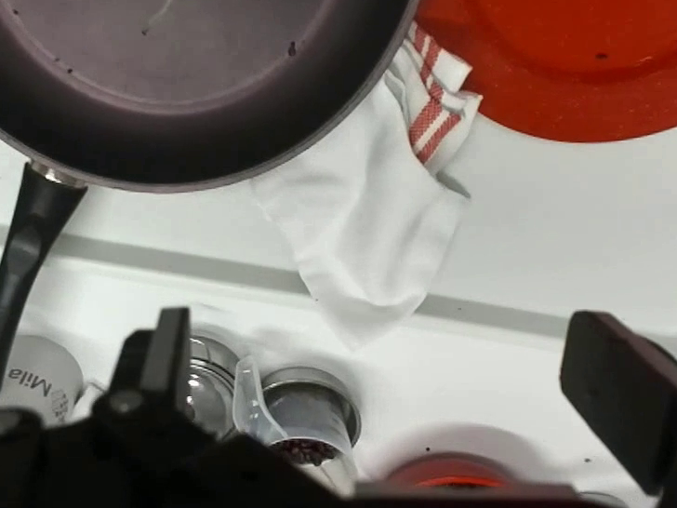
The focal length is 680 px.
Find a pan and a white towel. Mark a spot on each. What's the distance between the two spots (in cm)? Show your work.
Pan: pixel (160, 49), depth ≈ 45.1 cm
White towel: pixel (354, 201), depth ≈ 46.9 cm
Offset across the image ≈ 16.4 cm
Depth offset = 46.9 - 45.1 = 1.8 cm
Distance = √(offset across the image² + depth offset²) = √(16.4² + 1.8²) = 16.5 cm
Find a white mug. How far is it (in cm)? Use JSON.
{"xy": [45, 378], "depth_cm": 54.6}
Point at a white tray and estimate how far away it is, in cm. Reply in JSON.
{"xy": [631, 229], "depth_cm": 48.7}
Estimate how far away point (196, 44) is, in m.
0.448
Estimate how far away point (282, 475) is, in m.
0.090
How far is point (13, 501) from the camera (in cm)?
8.9
